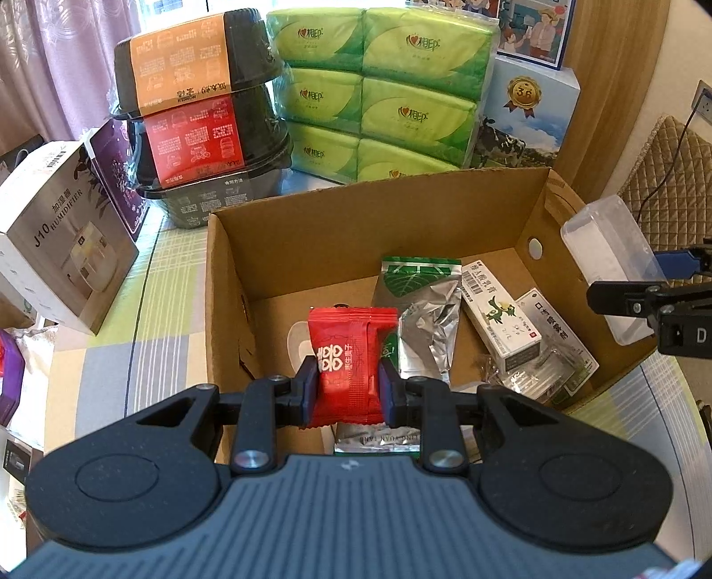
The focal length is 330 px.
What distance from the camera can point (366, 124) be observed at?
0.37 meters

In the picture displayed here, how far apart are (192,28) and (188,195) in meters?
0.20

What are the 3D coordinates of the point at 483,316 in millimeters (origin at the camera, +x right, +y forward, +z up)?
(116, 275, -29)

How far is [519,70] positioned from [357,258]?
32.3 cm

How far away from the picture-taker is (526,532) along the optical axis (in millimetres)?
37

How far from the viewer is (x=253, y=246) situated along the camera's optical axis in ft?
0.91

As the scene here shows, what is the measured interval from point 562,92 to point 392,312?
386 millimetres

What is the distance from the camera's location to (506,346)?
243 mm

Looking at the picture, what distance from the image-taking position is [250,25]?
251 mm

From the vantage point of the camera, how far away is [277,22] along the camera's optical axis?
0.30 metres

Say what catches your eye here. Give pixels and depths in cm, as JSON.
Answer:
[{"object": "purple box", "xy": [118, 174], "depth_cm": 33.4}, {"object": "white medicine box", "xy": [499, 316], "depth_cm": 26.8}, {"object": "red candy packet", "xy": [349, 361], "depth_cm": 14.6}]

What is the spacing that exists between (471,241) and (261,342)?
25.1cm

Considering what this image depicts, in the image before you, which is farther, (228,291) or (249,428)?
(228,291)

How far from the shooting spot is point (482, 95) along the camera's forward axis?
0.941 ft

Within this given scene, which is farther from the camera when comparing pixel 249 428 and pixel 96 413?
pixel 96 413

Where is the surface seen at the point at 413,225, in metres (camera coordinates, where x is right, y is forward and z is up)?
(0.061, 0.312, 0.057)

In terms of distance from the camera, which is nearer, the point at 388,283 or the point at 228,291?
the point at 228,291

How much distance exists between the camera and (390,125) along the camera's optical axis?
0.35 metres
